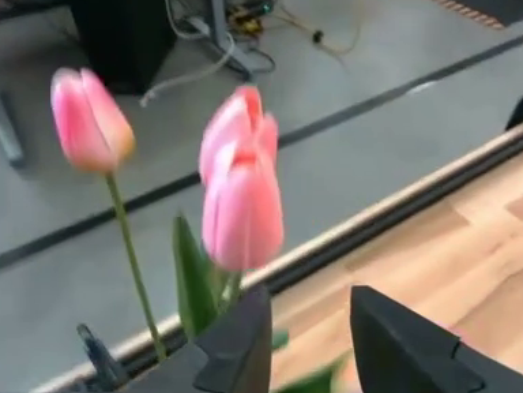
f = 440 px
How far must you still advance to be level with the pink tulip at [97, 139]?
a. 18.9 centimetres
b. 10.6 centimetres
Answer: b. 10.6 centimetres
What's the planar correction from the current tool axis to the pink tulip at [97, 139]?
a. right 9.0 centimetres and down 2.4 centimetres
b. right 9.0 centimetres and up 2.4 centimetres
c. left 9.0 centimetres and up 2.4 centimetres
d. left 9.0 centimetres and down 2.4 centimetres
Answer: c. left 9.0 centimetres and up 2.4 centimetres
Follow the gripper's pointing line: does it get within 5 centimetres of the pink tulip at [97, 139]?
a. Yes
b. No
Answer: b. No
